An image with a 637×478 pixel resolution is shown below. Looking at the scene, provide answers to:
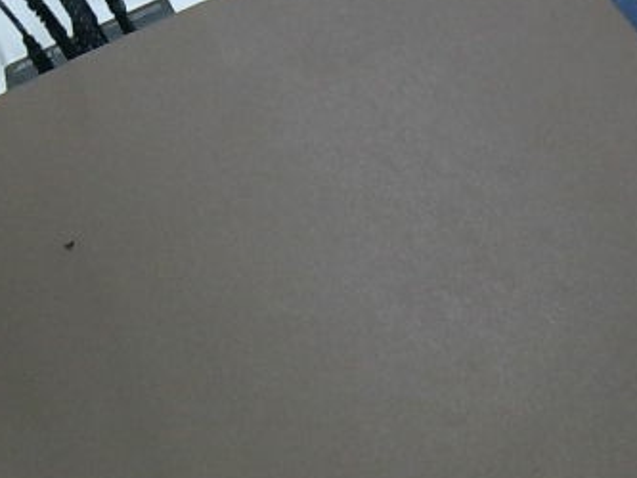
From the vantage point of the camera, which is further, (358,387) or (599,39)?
(599,39)

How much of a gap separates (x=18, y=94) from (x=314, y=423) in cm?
18.0

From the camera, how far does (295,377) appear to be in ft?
0.89

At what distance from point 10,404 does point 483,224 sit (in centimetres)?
16.1

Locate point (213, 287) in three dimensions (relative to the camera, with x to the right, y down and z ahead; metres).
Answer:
(-0.034, 0.016, 0.292)

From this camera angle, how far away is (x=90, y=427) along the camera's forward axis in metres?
0.28

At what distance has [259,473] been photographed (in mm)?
257

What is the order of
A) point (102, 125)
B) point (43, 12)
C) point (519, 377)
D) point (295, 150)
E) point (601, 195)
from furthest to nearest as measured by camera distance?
point (43, 12)
point (102, 125)
point (295, 150)
point (601, 195)
point (519, 377)

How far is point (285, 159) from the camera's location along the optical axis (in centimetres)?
31.3

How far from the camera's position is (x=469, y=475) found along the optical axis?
0.24 m

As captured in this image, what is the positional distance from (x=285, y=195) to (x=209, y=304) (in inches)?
1.83

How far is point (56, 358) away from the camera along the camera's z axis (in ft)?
0.95

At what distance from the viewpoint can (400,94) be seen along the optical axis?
319 millimetres

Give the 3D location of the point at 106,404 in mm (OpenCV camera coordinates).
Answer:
(-66, 52, 278)

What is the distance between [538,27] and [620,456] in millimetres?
160

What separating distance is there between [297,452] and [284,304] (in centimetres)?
5.0

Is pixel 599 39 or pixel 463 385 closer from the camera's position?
pixel 463 385

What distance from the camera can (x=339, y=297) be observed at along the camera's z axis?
0.924 ft

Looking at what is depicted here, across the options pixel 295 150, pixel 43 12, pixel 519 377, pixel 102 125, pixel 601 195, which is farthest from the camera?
pixel 43 12

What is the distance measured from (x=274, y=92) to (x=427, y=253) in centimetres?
8.9

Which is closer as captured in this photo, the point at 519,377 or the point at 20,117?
the point at 519,377

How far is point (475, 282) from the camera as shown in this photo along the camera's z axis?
276 millimetres

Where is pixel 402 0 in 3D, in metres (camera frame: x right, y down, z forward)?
(0.032, -0.089, 0.341)
